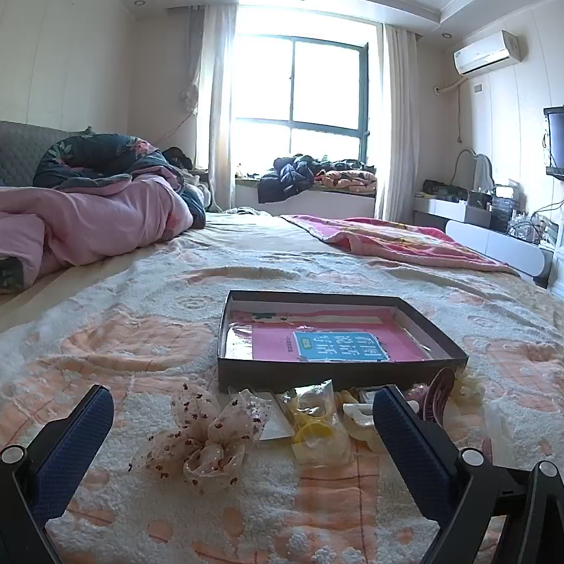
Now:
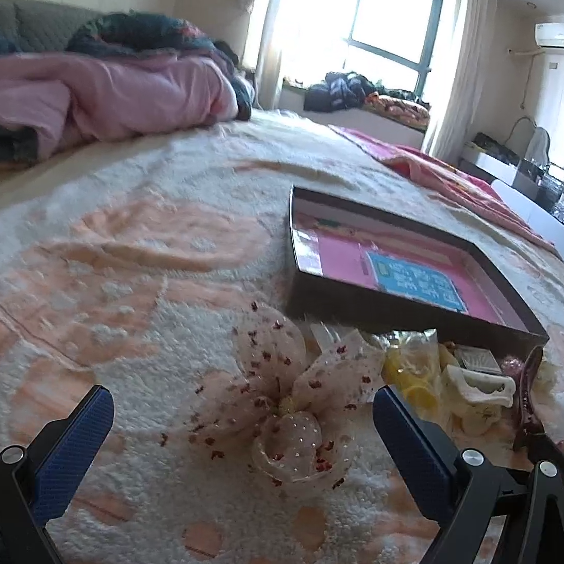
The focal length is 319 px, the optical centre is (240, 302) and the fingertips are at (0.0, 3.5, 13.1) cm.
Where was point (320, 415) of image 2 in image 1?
[225, 445]
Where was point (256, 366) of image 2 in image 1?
[188, 423]
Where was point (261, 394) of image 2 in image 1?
[190, 437]
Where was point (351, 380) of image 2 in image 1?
[245, 421]
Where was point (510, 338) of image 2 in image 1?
[422, 369]
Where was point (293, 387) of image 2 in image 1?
[207, 430]
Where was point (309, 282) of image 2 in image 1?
[232, 365]
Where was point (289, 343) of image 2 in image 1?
[208, 405]
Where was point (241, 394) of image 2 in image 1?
[176, 438]
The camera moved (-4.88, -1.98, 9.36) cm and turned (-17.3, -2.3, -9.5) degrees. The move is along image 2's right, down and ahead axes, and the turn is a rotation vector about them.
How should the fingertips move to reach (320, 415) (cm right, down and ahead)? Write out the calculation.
Same point in image 1: (225, 445)
Lens distortion: too large to triangulate
Depth ~ 13.6 cm
Right of the camera ~ 3.7 cm
Down from the camera ~ 5.2 cm
From the fingertips = (right, down, depth) - fingertips = (3.7, 5.2, 13.6) - (0.0, 3.5, 13.1) = (3.7, 1.7, 0.5) cm
Between the fingers? maybe
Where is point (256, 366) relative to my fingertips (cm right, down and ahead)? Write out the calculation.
Same point in image 1: (188, 423)
Lens distortion: too large to triangulate
Depth ~ 16.2 cm
Right of the camera = (x - centre x) * depth / focal length = (256 - 240) * 16.2 / 319 = 0.8 cm
Down from the camera = (y - centre y) * depth / focal length = (366 - 302) * 16.2 / 319 = 3.3 cm
From the fingertips = (right, down, depth) - fingertips = (0.8, 3.3, 16.2) - (0.0, 3.5, 13.1) = (0.8, -0.2, 3.1) cm
Between the fingers? no
